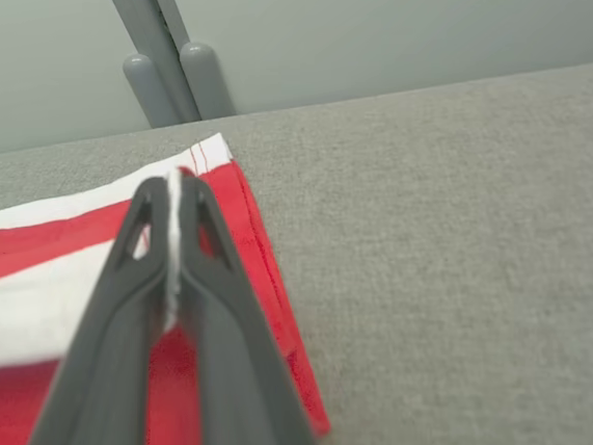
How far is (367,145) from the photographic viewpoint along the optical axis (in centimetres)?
24.6

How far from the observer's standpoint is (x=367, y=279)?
0.196 m

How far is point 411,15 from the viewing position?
51.1 cm

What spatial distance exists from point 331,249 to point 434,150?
0.069 metres

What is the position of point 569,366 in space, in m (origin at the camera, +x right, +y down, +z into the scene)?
(0.076, 0.040, 0.170)

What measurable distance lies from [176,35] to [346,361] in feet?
1.474

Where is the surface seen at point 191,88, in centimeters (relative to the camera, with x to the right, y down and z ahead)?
(-12.0, -15.6, 57.6)

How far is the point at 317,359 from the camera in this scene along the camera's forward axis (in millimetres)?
179

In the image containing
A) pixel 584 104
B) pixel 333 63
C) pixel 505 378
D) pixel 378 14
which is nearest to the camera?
pixel 505 378

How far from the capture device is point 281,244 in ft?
0.696

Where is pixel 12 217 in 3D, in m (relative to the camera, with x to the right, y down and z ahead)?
(-0.147, -0.001, 0.245)

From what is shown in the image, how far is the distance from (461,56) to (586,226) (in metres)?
0.396

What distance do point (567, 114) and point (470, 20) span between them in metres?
0.319

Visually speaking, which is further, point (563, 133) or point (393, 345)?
point (563, 133)

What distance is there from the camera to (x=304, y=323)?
18.8 centimetres

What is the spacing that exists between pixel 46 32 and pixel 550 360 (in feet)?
1.801

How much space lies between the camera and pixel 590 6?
508 mm

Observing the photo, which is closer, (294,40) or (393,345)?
(393,345)

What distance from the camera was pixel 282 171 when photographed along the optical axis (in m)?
0.242

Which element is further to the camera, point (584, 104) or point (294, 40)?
point (294, 40)

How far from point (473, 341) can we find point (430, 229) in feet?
0.150

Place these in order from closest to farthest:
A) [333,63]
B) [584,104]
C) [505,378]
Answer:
[505,378] → [584,104] → [333,63]

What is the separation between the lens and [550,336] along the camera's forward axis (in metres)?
0.176
